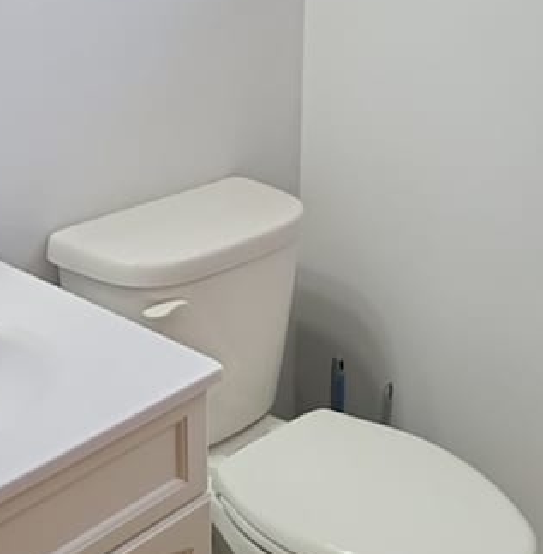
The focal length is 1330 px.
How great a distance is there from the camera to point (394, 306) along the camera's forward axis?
90.9 inches

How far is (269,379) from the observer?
2.12 metres

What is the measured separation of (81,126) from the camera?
1.92 m

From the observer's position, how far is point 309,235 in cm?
240

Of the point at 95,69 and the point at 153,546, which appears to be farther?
the point at 95,69

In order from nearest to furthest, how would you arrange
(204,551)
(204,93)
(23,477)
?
(23,477), (204,551), (204,93)

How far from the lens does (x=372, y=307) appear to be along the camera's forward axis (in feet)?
7.69

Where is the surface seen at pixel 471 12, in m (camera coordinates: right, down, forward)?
(0.31, -0.40, 2.03)

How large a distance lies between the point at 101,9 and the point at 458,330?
0.81 meters

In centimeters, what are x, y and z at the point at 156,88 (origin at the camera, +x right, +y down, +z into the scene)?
(-18, -29, 202)

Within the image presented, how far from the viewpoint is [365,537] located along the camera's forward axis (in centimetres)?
177

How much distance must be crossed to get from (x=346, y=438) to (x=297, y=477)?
0.13m

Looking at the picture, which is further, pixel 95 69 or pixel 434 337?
pixel 434 337

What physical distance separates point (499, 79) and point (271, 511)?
2.43ft

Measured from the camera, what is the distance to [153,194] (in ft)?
6.82

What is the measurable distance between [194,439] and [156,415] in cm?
10

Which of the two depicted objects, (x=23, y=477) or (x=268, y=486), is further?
(x=268, y=486)

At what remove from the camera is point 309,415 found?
2.04 m

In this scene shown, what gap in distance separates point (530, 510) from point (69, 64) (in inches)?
42.3

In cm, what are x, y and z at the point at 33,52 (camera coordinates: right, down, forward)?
(-33, -31, 181)

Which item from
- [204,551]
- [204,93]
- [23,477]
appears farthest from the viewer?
[204,93]

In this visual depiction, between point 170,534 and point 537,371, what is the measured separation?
31.3 inches

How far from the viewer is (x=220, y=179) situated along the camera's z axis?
7.17 ft
